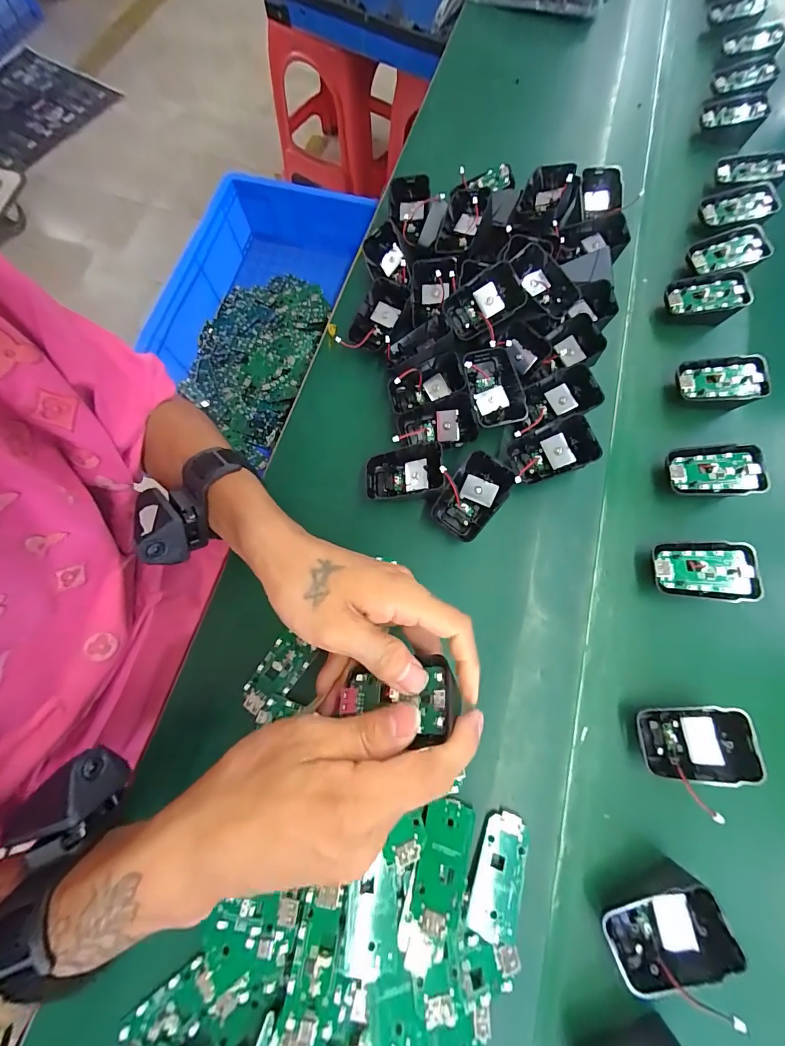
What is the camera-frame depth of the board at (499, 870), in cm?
26.1
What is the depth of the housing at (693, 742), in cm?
28.0
